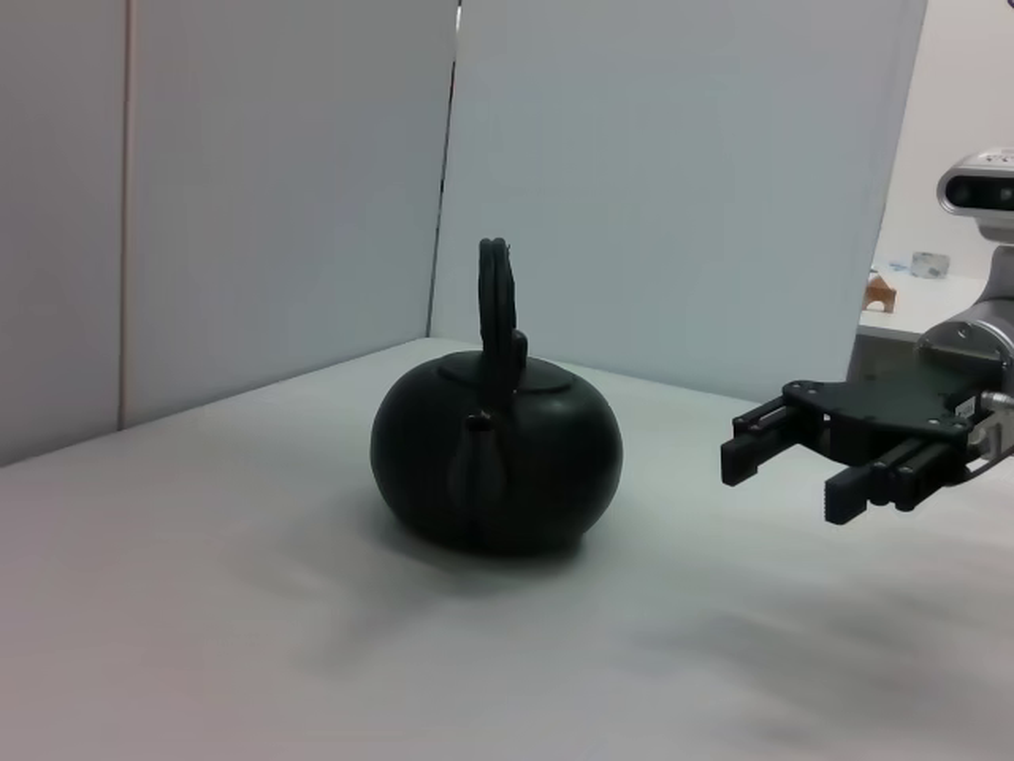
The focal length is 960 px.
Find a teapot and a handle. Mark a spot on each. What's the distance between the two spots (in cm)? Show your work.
Teapot: at (495, 449), depth ~ 43.0 cm
Handle: at (503, 309), depth ~ 48.0 cm
Difference across the image ~ 6.6 cm
Depth difference = 48.0 - 43.0 = 5.0 cm
Distance = sqrt(difference across the image**2 + depth difference**2) = sqrt(6.6**2 + 5.0**2) = 8.3 cm
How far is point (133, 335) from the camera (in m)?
0.61
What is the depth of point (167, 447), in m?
0.60
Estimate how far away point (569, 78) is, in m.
0.87
